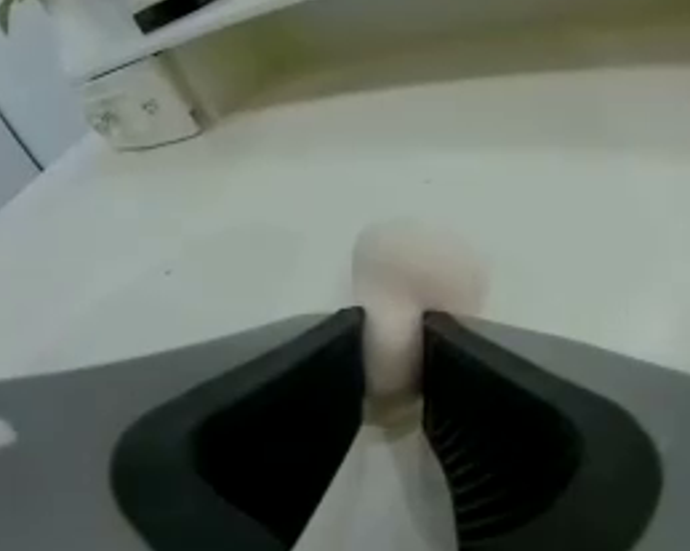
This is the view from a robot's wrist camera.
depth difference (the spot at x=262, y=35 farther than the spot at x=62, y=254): 5 centimetres.
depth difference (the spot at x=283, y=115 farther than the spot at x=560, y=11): 8 centimetres.
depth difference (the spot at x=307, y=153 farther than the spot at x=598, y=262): 12 centimetres.
